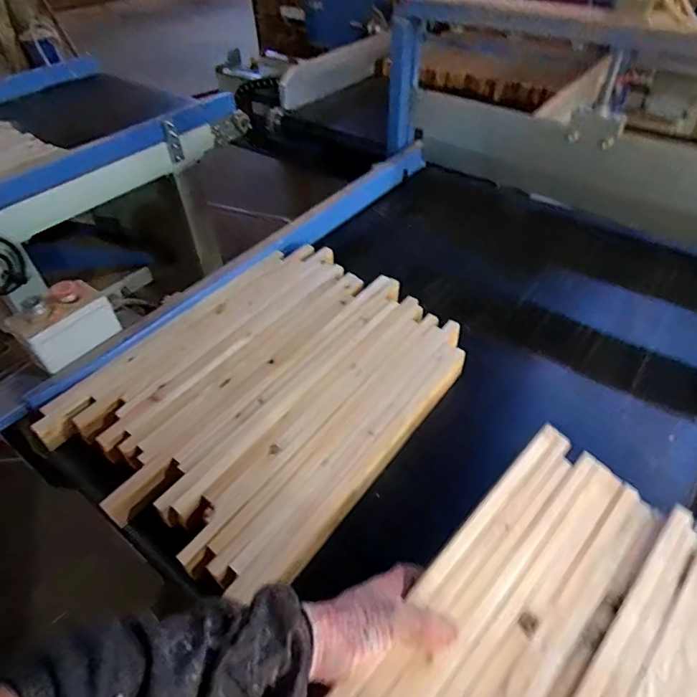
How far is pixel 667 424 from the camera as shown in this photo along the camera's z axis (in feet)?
2.310

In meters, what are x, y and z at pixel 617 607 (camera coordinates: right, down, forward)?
(0.278, 0.267, 0.491)

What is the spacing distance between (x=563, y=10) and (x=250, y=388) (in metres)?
1.859

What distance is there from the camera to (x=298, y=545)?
1.805 feet

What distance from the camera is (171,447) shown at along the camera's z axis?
640mm

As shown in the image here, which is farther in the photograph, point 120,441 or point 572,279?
point 572,279

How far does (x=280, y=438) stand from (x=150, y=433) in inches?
7.12

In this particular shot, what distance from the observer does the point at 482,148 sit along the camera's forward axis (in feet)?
4.404

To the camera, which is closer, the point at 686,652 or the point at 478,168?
the point at 686,652

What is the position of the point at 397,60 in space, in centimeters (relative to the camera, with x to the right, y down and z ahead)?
(11.5, -67.6, 111.6)

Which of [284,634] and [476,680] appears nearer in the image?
[284,634]

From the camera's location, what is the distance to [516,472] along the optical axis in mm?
587

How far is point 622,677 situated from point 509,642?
10.3 centimetres

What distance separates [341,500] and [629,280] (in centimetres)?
80.2

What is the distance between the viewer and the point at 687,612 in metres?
0.480

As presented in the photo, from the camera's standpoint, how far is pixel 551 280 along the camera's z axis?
3.067ft

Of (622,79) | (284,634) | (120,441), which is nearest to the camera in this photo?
(284,634)

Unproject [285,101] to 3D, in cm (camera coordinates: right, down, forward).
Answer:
(-22.0, -86.7, 166.8)

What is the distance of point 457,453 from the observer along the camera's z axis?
777mm

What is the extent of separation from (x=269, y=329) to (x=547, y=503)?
1.607 ft

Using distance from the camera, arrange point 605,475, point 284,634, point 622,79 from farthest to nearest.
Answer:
point 622,79 > point 605,475 > point 284,634

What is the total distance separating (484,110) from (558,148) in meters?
0.249

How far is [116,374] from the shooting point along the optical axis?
0.736 m
